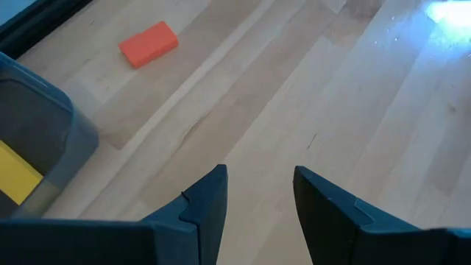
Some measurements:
What side-to-side motion aligns the claw with the yellow block at (x=20, y=177), in meters? Positive means right.
Answer: -0.21
How far should I advance the hand so its fingertips are level with the yellow block at (x=20, y=177), in meters?
Answer: 0.09
From the wrist camera's point of view, how high or low is the yellow block at (x=20, y=177) relative to the gripper's aim, in meters? Count down as positive.
Answer: 0.06
